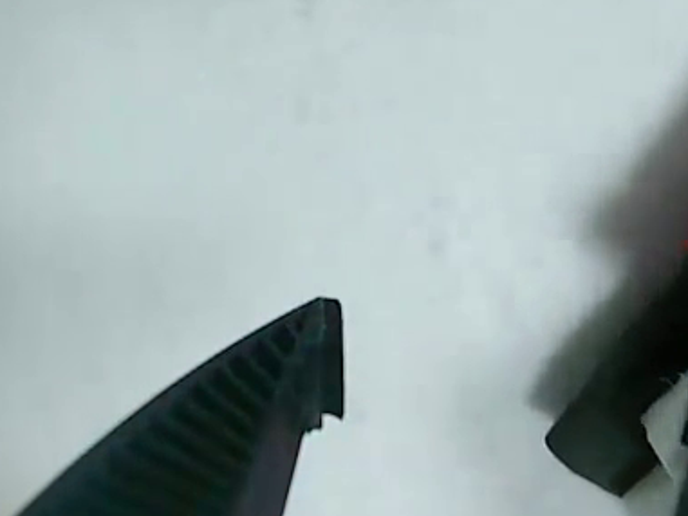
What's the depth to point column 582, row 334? Around 22.8 cm
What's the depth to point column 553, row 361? Around 22.9 cm
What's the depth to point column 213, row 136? Around 21.1 cm
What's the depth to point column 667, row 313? Around 21.6 cm
